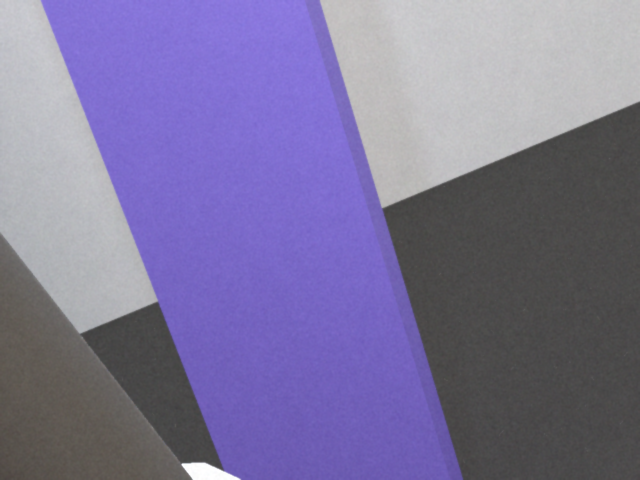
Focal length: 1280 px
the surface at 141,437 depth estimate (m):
0.33
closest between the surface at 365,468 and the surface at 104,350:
surface at 365,468
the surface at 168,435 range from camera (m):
2.13
